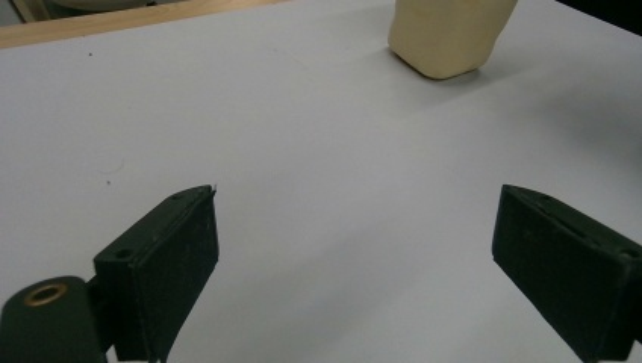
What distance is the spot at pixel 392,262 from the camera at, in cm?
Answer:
18.2
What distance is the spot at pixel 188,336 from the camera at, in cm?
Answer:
14.9
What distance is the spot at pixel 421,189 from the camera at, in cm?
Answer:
21.8
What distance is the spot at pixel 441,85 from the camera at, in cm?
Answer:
30.4
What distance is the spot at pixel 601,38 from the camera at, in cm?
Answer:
40.5
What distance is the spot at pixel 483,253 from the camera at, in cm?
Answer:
19.0
